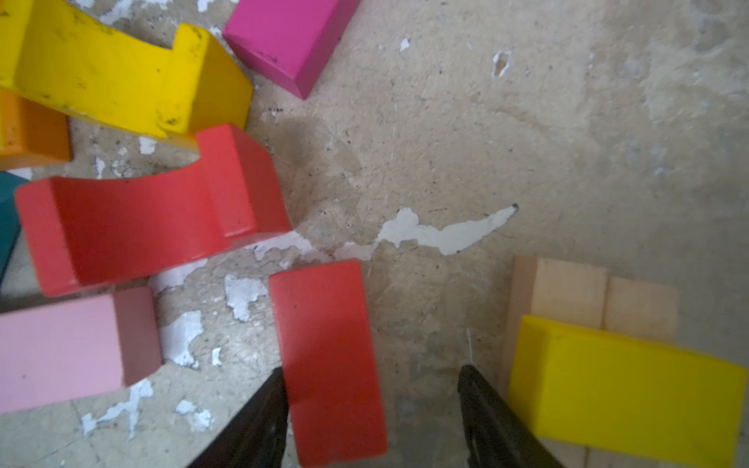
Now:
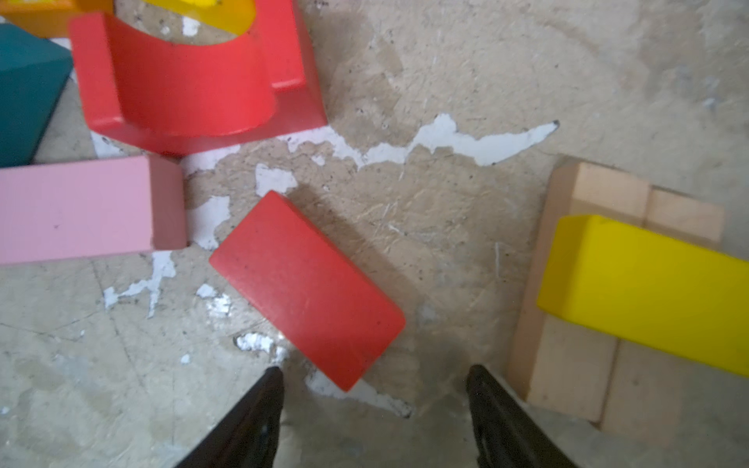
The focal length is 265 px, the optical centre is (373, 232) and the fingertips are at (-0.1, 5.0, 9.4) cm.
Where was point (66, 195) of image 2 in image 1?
[30, 343]
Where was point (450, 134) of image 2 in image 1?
[413, 227]
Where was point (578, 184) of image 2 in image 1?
[538, 279]
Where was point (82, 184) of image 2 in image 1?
[46, 331]
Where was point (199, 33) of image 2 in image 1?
[156, 150]
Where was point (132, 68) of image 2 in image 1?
[84, 225]
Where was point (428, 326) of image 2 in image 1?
[408, 418]
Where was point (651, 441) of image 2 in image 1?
out of view
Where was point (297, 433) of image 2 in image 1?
out of view
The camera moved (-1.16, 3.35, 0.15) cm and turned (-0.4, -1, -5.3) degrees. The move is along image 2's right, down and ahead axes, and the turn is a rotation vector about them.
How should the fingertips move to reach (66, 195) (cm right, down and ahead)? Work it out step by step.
In image 1: (30, 343)
Lens distortion: small
Without the rotation = (30, 343) rotated by (0.4, 1, 5.3) degrees = (35, 307)
Parallax in y = 307 - 195 = 112 px
Pixels from centre = 307 - 232 = 75 px
Depth = (focal length × move down - pixels from centre × move ahead) / parallax = (265 × 3.35 - 75 × 0.15) / 112 = (887.75 - 11.25) / 112 = 876.5 / 112 = 7.8 cm
Right of the camera = (x - centre x) × depth / focal length = (66 - 373) × 7.8 / 265 = -9.0 cm
Down from the camera = (y - centre y) × depth / focal length = (195 - 232) × 7.8 / 265 = -1.1 cm
From the fingertips = (right, down, depth) - fingertips = (-9.0, -1.1, 7.8) - (-0.1, 5.0, 9.4) = (-8.9, -6.1, -1.6) cm
Between the fingers? no
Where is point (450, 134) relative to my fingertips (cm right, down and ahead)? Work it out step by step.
In image 1: (413, 227)
Lens distortion: small
Without the rotation = (413, 227) rotated by (0.4, 1, 5.3) degrees = (418, 229)
Parallax in y = 229 - 134 = 95 px
Pixels from centre = 229 - 232 = -3 px
Depth = (focal length × move down - pixels from centre × move ahead) / parallax = (265 × 3.35 - (-3) × 0.15) / 95 = (887.75 - (-0.45)) / 95 = 888.2 / 95 = 9.3 cm
Right of the camera ≈ 2.7 cm
Down from the camera ≈ -3.2 cm
From the fingertips = (right, down, depth) - fingertips = (2.7, -3.2, 9.3) - (-0.1, 5.0, 9.4) = (2.8, -8.2, -0.1) cm
Between the fingers? no
